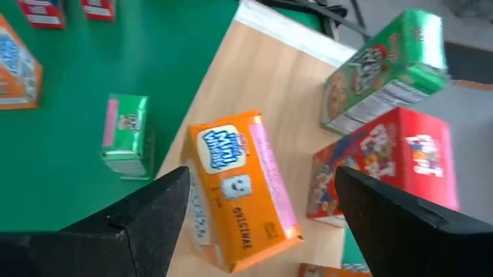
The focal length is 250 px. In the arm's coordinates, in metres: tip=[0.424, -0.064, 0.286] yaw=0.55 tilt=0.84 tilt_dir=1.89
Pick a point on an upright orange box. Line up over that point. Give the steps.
Upright orange box: at (240, 188)
Spot straight below the gripper: (261, 185)
Gap right in the picture: about -0.010 m
Gap up in the picture: about -0.002 m
Picture right, in the arm's axes = (cos(yaw), sin(yaw)) = (cos(0.55), sin(0.55)) = (0.853, 0.523)
Picture up, in the arm's axes = (-sin(yaw), cos(yaw)) = (-0.523, 0.853)
Move = gap right * picture right + gap up * picture up = -0.010 * (0.853, 0.523) + (-0.002) * (-0.523, 0.853) = (-0.007, -0.007) m
New position = tip + move = (0.424, -0.064) + (-0.007, -0.007) = (0.417, -0.071) m
Length of the move = sqrt((-0.007)^2 + (-0.007)^2) = 0.010 m
Lined up to begin with (within 0.02 m)? 0.010 < 0.02, so yes
